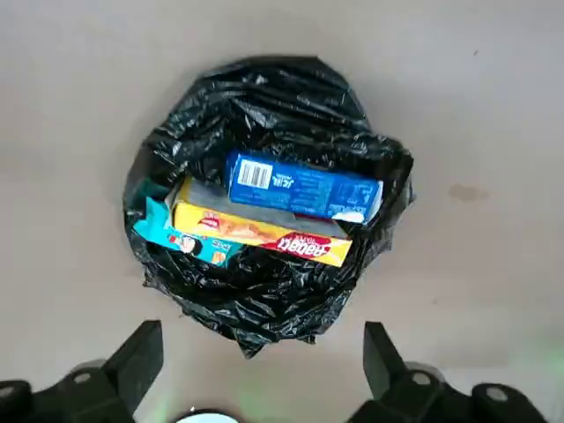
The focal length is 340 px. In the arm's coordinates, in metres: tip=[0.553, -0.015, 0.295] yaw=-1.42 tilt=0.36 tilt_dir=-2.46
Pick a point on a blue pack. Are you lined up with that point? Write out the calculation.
Blue pack: at (259, 181)
Where the gripper would land: (237, 171)
Error right in the image ≈ 0.023 m
Error up in the image ≈ -0.013 m
Image right, in the arm's axes = (cos(yaw), sin(yaw)) = (cos(-1.42), sin(-1.42)) = (0.150, -0.989)
Image up, in the arm's axes = (-sin(yaw), cos(yaw)) = (0.989, 0.150)
Move = error right × image right + error up × image up = 0.023 × (0.150, -0.989) + (-0.013) × (0.989, 0.150) = (-0.009, -0.025) m
New position = tip + move = (0.553, -0.015) + (-0.009, -0.025) = (0.544, -0.040) m
Length of the move = √((-0.009)² + (-0.025)²) = 0.027 m
Lined up (within 0.02 m)? 0.027 ≥ 0.02, so no
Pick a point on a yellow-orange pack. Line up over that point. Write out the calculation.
Yellow-orange pack: at (204, 211)
Where the gripper would land: (237, 171)
Error right in the image ≈ -0.036 m
Error up in the image ≈ -0.032 m
Image right, in the arm's axes = (cos(yaw), sin(yaw)) = (cos(-1.42), sin(-1.42)) = (0.150, -0.989)
Image up, in the arm's axes = (-sin(yaw), cos(yaw)) = (0.989, 0.150)
Move = error right × image right + error up × image up = -0.036 × (0.150, -0.989) + (-0.032) × (0.989, 0.150) = (-0.037, 0.031) m
New position = tip + move = (0.553, -0.015) + (-0.037, 0.031) = (0.516, 0.016) m
Length of the move = √((-0.037)² + 0.031²) = 0.048 m
Lined up to begin with (within 0.02 m)? 0.048 ≥ 0.02, so no
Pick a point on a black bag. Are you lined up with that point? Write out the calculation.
Black bag: at (291, 109)
Where the gripper would land: (237, 171)
Error right in the image ≈ 0.066 m
Error up in the image ≈ 0.059 m
Image right, in the arm's axes = (cos(yaw), sin(yaw)) = (cos(-1.42), sin(-1.42)) = (0.150, -0.989)
Image up, in the arm's axes = (-sin(yaw), cos(yaw)) = (0.989, 0.150)
Move = error right × image right + error up × image up = 0.066 × (0.150, -0.989) + 0.059 × (0.989, 0.150) = (0.068, -0.056) m
New position = tip + move = (0.553, -0.015) + (0.068, -0.056) = (0.621, -0.071) m
Length of the move = √(0.068² + (-0.056)²) = 0.088 m
Lined up (within 0.02 m)? 0.088 ≥ 0.02, so no
